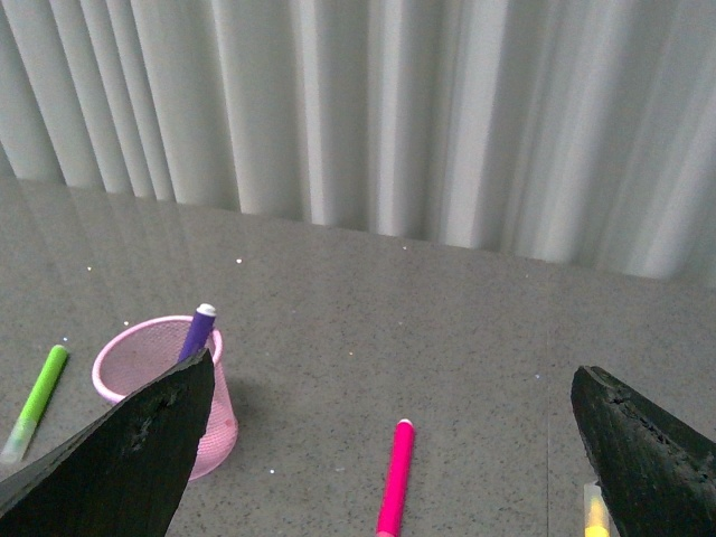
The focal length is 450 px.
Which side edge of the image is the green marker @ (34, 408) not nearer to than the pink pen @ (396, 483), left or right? right
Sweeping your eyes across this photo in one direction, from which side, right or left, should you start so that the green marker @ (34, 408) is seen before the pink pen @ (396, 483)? left
